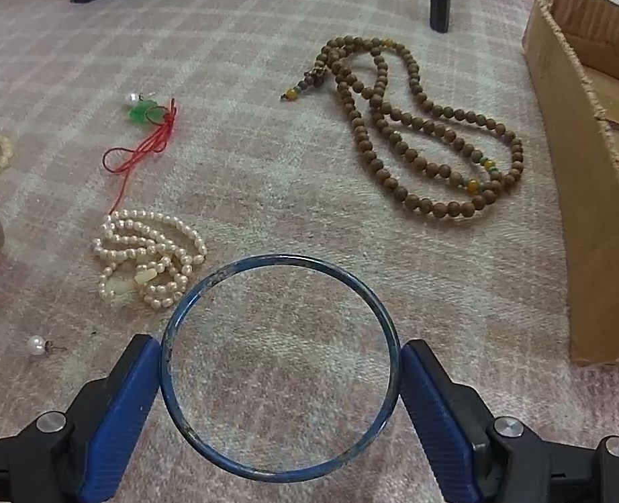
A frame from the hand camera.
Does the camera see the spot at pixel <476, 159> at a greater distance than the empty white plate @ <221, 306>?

no empty white plate in this image

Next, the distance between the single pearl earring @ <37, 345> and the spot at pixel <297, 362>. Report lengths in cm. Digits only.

10.7

